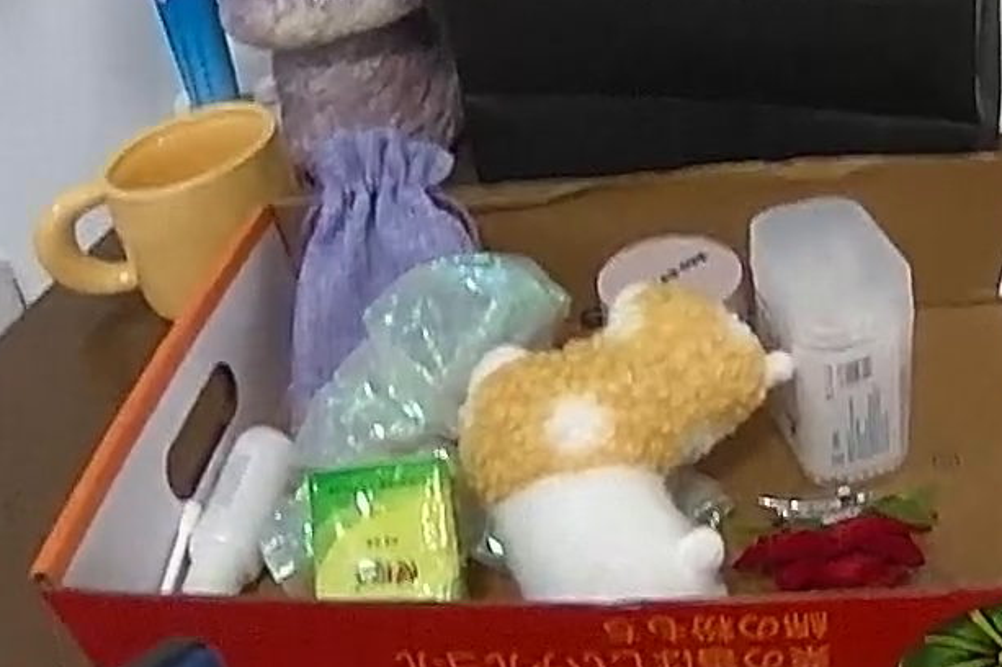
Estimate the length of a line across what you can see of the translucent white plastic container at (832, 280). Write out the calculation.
Actual span ~ 4.5 cm
Opposite edges: (777, 347), (913, 329)
Apparent span = sqrt((913 - 777)**2 + (347 - 329)**2) = 137 px
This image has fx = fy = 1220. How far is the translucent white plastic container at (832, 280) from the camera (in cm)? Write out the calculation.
Depth = focal length * actual span / apparent span = 1220 * 4.5 / 137 = 40.1 cm
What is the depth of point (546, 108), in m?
0.583
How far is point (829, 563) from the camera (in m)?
0.359
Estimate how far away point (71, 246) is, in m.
0.581
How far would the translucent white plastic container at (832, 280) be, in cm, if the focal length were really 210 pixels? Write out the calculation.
Depth = focal length * actual span / apparent span = 210 * 4.5 / 137 = 6.9 cm
